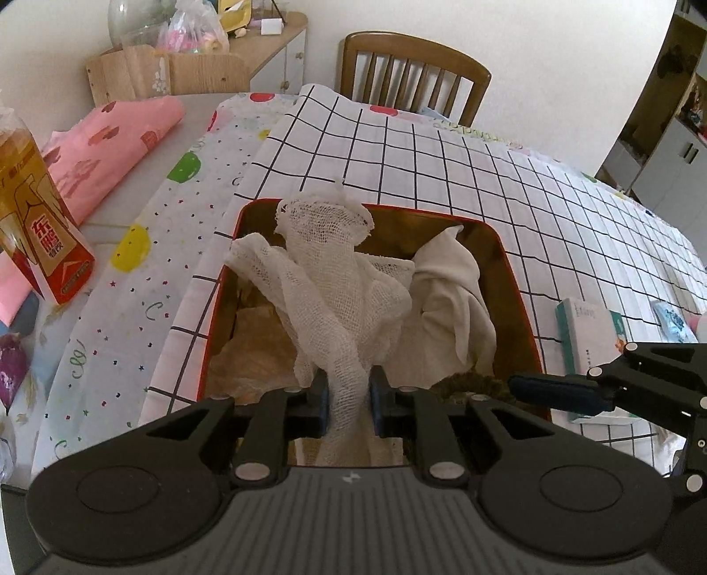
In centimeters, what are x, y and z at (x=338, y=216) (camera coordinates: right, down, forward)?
(-0.6, -4.1, 16.9)

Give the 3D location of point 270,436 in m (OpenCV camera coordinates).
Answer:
(-0.019, 0.033, 0.071)

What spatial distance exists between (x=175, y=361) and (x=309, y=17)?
1.069 m

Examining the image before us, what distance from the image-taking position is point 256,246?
0.163 metres

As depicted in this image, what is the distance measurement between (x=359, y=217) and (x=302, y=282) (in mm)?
49

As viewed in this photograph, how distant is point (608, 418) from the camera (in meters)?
0.195

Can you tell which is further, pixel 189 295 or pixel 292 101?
pixel 292 101

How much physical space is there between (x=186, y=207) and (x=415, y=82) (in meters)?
0.925

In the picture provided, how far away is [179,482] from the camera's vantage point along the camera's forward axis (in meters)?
0.051

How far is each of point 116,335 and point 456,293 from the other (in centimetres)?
24.1

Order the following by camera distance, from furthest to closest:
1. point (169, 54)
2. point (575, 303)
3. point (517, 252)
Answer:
point (169, 54) → point (517, 252) → point (575, 303)

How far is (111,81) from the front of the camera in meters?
0.381

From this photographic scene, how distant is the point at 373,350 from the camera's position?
15.1 cm

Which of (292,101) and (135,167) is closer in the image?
(135,167)

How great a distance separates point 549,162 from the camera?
0.445 meters

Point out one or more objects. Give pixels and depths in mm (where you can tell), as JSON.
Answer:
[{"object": "red-rimmed brown box", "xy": [512, 282], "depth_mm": 200}, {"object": "white gauze cloth", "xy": [332, 282], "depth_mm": 155}, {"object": "wooden chair", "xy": [420, 51], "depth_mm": 771}, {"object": "plain white cloth", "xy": [450, 297], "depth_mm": 194}, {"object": "scrunchie", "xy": [468, 382]}]

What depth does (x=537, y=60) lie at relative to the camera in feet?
2.556

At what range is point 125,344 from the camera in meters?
0.200
